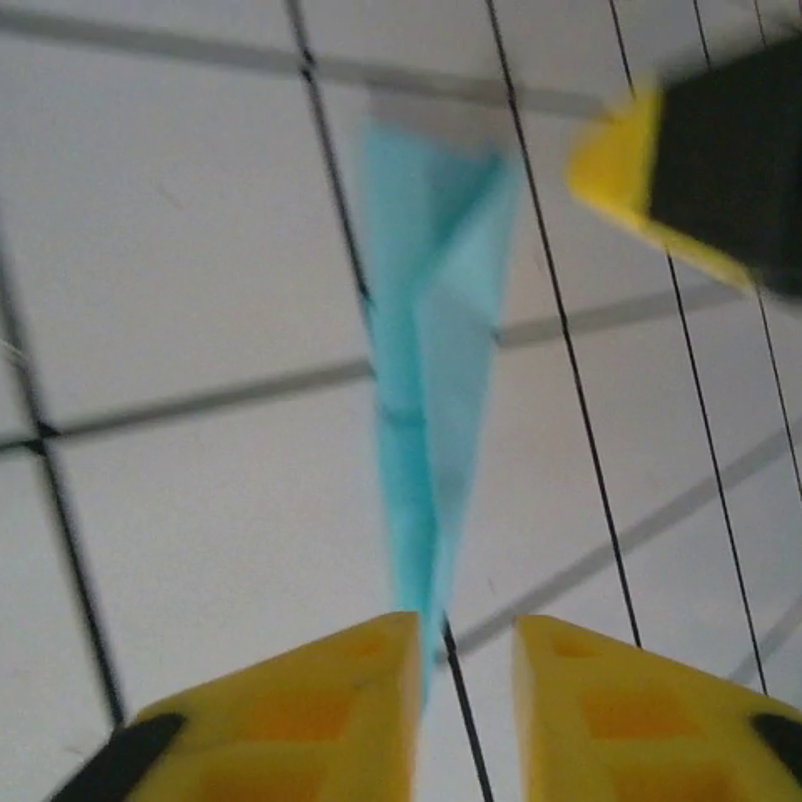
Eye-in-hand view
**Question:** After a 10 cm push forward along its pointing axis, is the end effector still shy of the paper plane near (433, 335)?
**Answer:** Yes

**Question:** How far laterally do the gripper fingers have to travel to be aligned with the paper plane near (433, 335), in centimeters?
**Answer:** Left 1.0 cm

